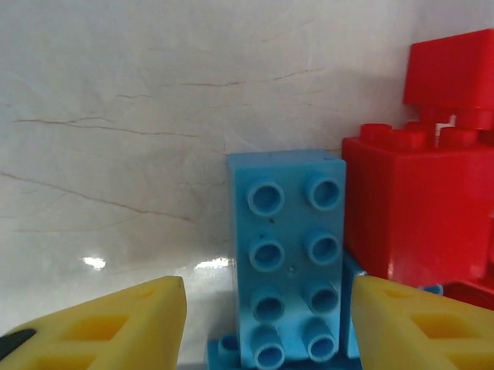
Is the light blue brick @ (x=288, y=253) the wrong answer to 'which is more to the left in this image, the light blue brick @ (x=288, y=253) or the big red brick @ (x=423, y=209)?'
no
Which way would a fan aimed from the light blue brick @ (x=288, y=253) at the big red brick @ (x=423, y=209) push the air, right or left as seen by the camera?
right
